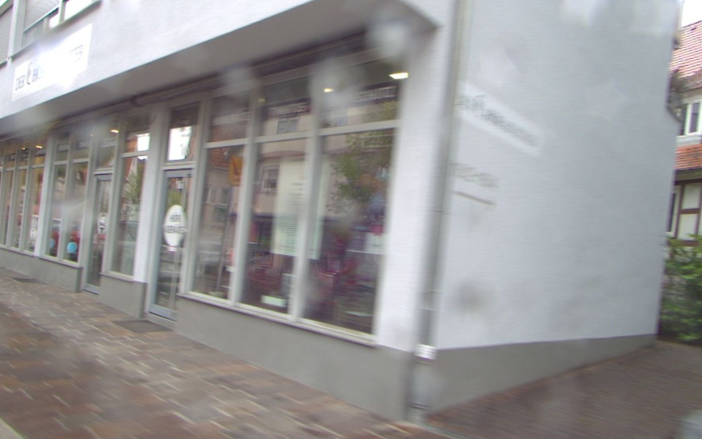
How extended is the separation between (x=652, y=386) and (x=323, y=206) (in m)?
5.04

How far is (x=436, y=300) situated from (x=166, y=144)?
5.33 m

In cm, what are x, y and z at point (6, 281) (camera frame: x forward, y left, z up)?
(1069, 712, -122)

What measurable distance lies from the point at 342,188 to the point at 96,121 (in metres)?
4.99

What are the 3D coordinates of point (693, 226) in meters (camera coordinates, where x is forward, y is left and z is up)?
(14.71, -9.09, -0.22)

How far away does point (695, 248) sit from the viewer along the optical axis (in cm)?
1265

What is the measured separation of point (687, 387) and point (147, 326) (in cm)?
757

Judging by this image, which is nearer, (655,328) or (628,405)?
(628,405)

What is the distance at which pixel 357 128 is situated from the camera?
5.56 m

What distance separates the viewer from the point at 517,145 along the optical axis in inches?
240

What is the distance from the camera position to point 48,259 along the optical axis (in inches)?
438

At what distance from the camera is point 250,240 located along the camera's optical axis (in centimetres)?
663

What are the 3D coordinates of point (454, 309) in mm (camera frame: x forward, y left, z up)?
(5245, -1004, -848)

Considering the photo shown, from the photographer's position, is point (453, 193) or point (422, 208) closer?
point (422, 208)

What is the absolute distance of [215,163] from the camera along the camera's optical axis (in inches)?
356

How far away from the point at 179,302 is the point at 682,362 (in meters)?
8.56

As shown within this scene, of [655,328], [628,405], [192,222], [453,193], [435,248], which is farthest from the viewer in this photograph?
[655,328]

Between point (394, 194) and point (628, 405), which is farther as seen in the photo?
point (628, 405)

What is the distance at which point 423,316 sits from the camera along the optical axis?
15.9 feet

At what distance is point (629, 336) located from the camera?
971 centimetres

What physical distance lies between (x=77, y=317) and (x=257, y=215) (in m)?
3.24

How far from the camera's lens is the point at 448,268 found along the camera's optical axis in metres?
5.13

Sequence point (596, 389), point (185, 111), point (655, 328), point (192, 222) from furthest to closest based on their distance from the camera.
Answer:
point (655, 328) > point (185, 111) > point (192, 222) > point (596, 389)
